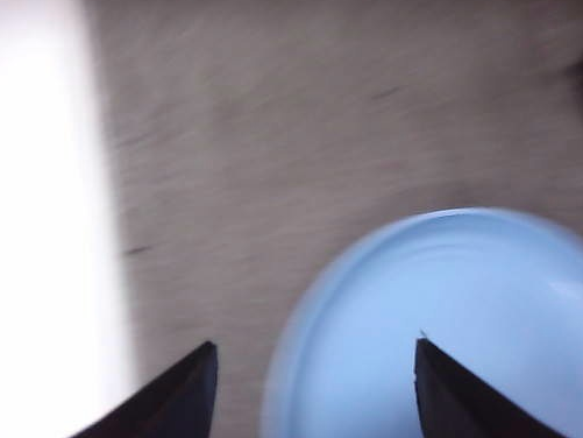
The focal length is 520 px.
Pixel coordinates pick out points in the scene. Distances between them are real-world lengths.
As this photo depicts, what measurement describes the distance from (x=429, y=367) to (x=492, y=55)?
9.82 inches

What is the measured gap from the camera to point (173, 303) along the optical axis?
0.243 metres

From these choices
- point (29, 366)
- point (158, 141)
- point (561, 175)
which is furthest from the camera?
point (561, 175)

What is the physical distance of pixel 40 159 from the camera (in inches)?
9.81

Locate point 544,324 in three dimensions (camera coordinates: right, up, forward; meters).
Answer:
(0.129, -0.054, 0.263)

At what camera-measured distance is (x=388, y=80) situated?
28.7 cm

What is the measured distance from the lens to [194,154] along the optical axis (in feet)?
0.856

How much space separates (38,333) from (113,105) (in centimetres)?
11.1

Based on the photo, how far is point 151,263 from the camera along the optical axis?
0.245 m

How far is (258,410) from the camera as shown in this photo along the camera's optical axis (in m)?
0.237

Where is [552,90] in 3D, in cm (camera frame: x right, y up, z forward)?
(15.1, 7.5, 30.2)

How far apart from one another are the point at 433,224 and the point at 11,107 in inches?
8.26

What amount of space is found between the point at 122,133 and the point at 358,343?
0.152 meters

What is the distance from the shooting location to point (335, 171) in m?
0.270

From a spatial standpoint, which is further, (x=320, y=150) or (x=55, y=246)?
(x=320, y=150)

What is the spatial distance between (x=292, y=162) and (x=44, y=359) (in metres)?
0.143

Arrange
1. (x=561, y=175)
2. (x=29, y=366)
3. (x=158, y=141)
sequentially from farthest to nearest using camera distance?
(x=561, y=175), (x=158, y=141), (x=29, y=366)

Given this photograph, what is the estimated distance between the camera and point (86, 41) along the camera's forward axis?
26.6 cm

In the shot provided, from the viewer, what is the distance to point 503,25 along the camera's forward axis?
1.004 ft

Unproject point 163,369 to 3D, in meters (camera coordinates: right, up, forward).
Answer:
(-0.057, -0.067, 0.234)

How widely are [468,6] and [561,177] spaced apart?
11.2 cm

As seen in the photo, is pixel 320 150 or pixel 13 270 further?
pixel 320 150

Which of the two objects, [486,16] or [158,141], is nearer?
[158,141]
